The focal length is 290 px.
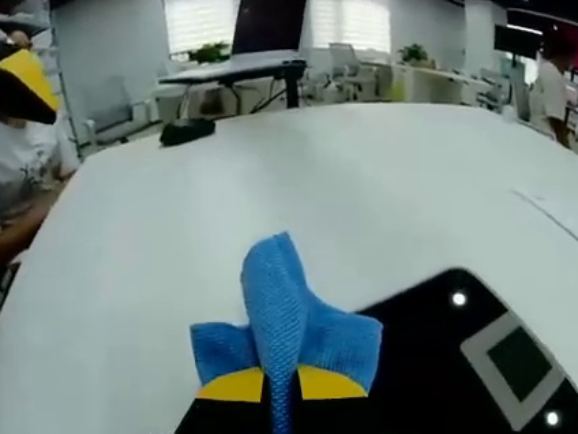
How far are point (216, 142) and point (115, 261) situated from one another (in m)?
0.28

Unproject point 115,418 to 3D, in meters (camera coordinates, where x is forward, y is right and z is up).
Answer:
(0.099, -0.087, -0.101)

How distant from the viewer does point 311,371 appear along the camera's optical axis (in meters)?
0.09

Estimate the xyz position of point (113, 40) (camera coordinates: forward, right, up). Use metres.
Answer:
(3.131, -2.536, 2.754)

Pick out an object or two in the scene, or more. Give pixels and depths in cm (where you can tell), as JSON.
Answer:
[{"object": "blue cloth", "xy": [284, 317], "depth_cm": 11.5}, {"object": "white tabletop", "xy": [154, 262], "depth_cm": 20.2}, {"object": "mirror", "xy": [495, 412]}]

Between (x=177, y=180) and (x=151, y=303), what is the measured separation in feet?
0.63

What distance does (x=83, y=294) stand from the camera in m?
0.17

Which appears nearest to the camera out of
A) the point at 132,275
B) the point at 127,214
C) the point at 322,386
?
the point at 322,386

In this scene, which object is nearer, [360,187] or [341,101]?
[360,187]

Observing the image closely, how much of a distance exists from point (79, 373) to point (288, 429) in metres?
0.13

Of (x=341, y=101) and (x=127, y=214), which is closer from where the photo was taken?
(x=127, y=214)

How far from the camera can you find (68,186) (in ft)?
1.18

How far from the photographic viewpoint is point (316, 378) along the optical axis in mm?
88

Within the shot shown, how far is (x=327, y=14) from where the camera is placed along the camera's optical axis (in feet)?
12.76

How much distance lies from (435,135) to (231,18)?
4443mm

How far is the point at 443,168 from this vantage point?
333 mm

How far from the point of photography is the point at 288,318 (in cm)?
11.5

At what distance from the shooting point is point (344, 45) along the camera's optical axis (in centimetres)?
343.7
